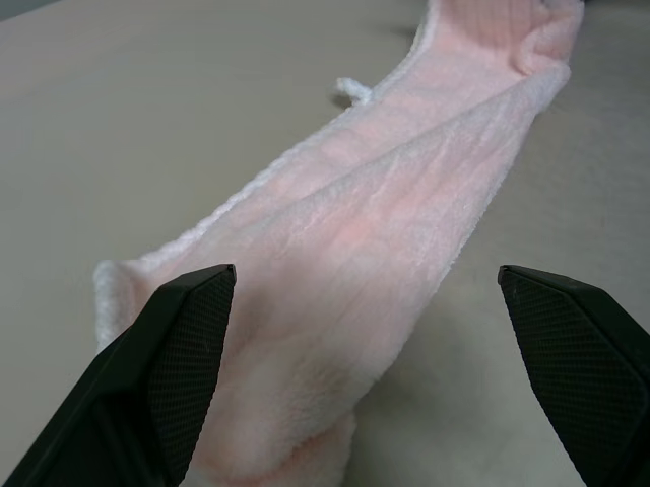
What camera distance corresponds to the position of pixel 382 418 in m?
0.13

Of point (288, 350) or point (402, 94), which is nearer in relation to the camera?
point (288, 350)

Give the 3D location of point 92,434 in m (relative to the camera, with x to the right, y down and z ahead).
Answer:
(-0.032, 0.026, 0.055)

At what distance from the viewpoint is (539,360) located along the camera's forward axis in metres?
0.09

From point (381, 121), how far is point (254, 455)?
178 mm

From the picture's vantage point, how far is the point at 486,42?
258 mm

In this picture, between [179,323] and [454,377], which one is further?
[454,377]

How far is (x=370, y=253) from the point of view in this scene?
0.551ft

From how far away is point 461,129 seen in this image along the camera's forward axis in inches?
7.82

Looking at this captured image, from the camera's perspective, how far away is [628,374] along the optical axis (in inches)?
2.39

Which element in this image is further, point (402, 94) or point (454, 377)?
point (402, 94)

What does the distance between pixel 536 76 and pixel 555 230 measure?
0.10 m

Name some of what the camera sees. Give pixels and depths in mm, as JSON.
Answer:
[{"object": "towel", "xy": [385, 203], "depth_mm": 181}]

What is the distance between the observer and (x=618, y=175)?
206 millimetres

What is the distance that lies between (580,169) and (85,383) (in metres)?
0.23

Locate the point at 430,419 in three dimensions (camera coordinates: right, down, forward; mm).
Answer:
(35, 59, 135)

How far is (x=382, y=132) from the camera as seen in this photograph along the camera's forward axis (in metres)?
0.22

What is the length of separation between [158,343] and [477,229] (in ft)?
0.52
